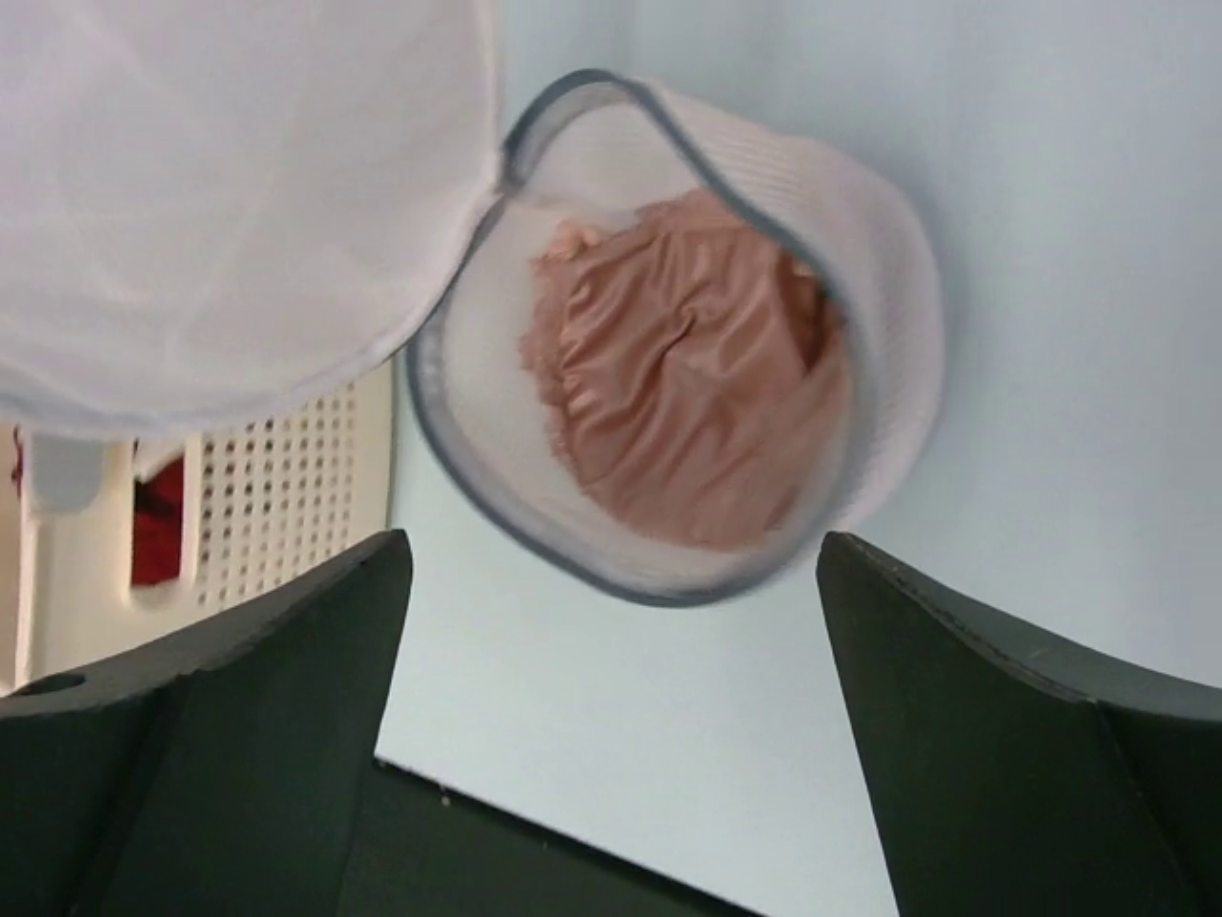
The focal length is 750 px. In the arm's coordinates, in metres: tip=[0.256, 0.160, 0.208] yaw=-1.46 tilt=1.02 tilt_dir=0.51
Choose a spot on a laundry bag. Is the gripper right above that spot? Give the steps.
Laundry bag: pixel (260, 195)
Going straight down, the gripper lands at: (862, 507)
Error right in the picture ≈ -0.123 m
Error up in the picture ≈ 0.096 m
Picture right, in the arm's axes = (cos(yaw), sin(yaw)) = (cos(-1.46), sin(-1.46)) = (0.111, -0.994)
Picture up, in the arm's axes = (-sin(yaw), cos(yaw)) = (0.994, 0.111)
Move = error right × picture right + error up × picture up = -0.123 × (0.111, -0.994) + 0.096 × (0.994, 0.111) = (0.082, 0.133) m
Target = tip + move = (0.256, 0.160) + (0.082, 0.133) = (0.338, 0.293) m
Distance to move = √(0.082² + 0.133²) = 0.156 m
Lined up (within 0.02 m)? 0.156 ≥ 0.02, so no
